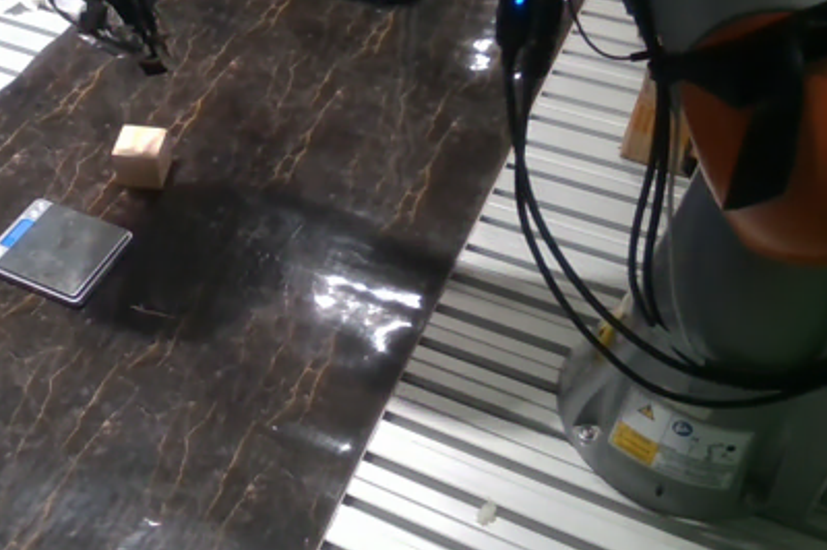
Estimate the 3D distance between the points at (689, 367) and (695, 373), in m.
0.006
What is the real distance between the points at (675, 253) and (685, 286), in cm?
2.6
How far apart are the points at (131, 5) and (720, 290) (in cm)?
50.4
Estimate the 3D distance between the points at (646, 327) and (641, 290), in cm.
2.8
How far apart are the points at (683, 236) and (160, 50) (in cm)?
46.1
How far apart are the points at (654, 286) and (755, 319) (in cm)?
7.0
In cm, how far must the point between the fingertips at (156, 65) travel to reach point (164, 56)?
1.0
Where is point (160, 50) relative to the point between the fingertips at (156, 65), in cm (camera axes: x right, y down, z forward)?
0.4, -1.2, -0.6
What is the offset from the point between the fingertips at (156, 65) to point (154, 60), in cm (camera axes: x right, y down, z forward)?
0.1, 0.0, -1.9
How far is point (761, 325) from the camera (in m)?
0.66
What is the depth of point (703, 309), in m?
0.67
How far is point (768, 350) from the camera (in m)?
0.66
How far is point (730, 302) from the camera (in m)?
0.66
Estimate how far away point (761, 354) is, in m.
0.66
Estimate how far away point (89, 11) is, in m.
0.75
